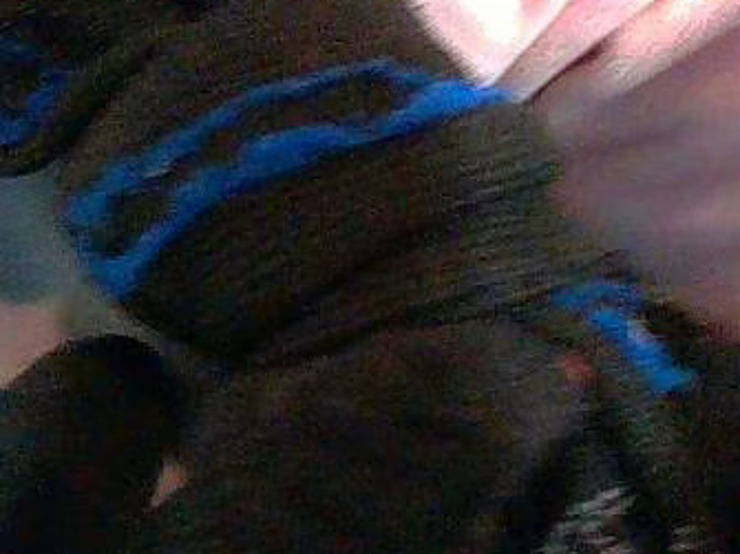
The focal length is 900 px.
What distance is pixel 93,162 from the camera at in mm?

Around 72 millimeters

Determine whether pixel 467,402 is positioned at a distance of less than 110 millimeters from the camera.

Yes

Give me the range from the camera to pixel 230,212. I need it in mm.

Around 71 millimeters

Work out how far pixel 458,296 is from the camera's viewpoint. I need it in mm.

Around 69 millimeters

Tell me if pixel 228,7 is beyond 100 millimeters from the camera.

No

